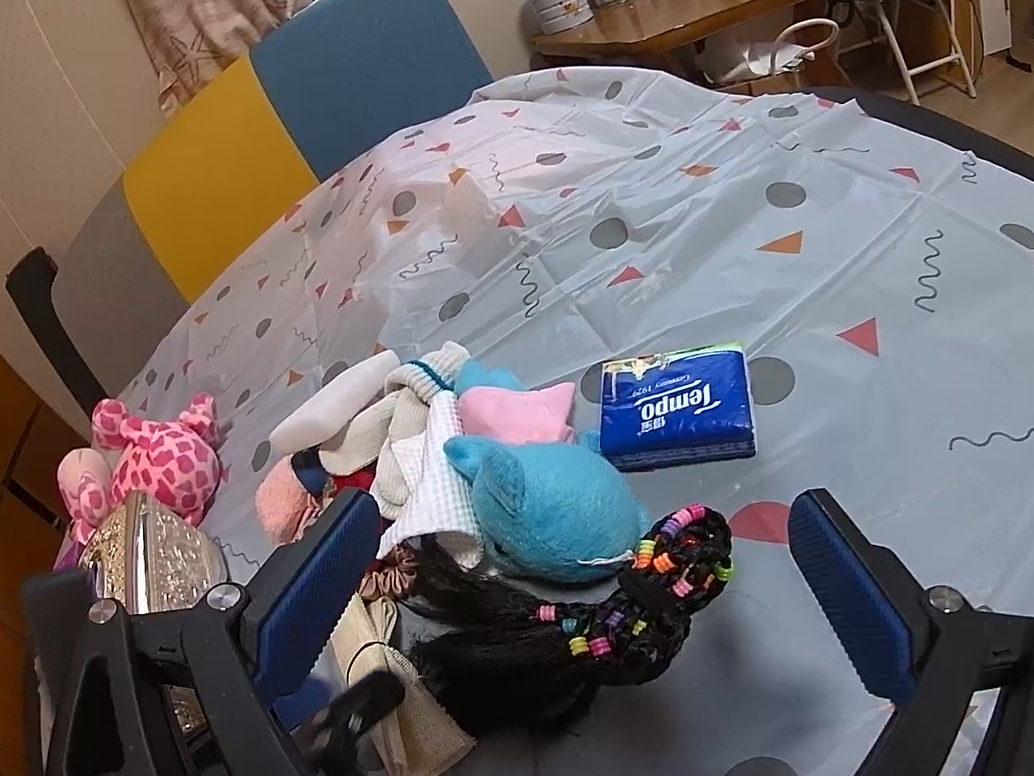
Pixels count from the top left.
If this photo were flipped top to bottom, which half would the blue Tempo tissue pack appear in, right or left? Right.
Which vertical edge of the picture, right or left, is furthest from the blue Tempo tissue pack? Left.
